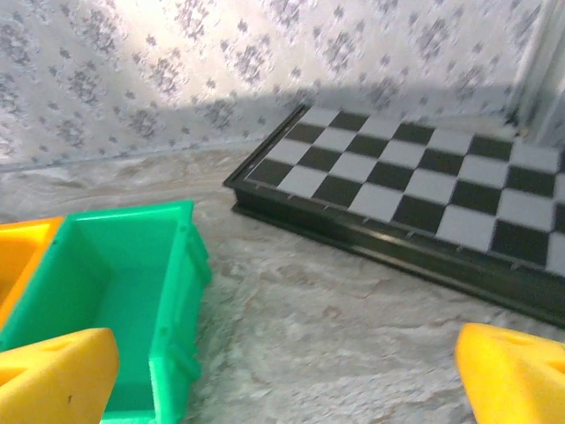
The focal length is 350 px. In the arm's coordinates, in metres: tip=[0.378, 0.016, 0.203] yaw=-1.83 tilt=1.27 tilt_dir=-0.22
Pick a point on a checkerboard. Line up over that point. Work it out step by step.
Checkerboard: at (465, 196)
Where the gripper would land: below the image
Error right in the image ≈ 0.150 m
Error up in the image ≈ 0.195 m
Image right, in the arm's axes = (cos(yaw), sin(yaw)) = (cos(-1.83), sin(-1.83)) = (-0.256, -0.967)
Image up, in the arm's axes = (-sin(yaw), cos(yaw)) = (0.967, -0.256)
Move = error right × image right + error up × image up = 0.150 × (-0.256, -0.967) + 0.195 × (0.967, -0.256) = (0.150, -0.195) m
Target = tip + move = (0.378, 0.016) + (0.150, -0.195) = (0.528, -0.179) m
Length of the move = √(0.150² + (-0.195)²) = 0.246 m
Lined up before moving (within 0.02 m)? 0.246 ≥ 0.02, so no
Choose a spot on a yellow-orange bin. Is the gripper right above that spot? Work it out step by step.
Yellow-orange bin: at (24, 240)
Where the gripper would land: below the image
Error right in the image ≈ -0.263 m
Error up in the image ≈ 0.176 m
Image right, in the arm's axes = (cos(yaw), sin(yaw)) = (cos(-1.83), sin(-1.83)) = (-0.256, -0.967)
Image up, in the arm's axes = (-sin(yaw), cos(yaw)) = (0.967, -0.256)
Move = error right × image right + error up × image up = -0.263 × (-0.256, -0.967) + 0.176 × (0.967, -0.256) = (0.238, 0.209) m
Target = tip + move = (0.378, 0.016) + (0.238, 0.209) = (0.616, 0.225) m
Length of the move = √(0.238² + 0.209²) = 0.317 m
Lined up (within 0.02 m)? 0.317 ≥ 0.02, so no
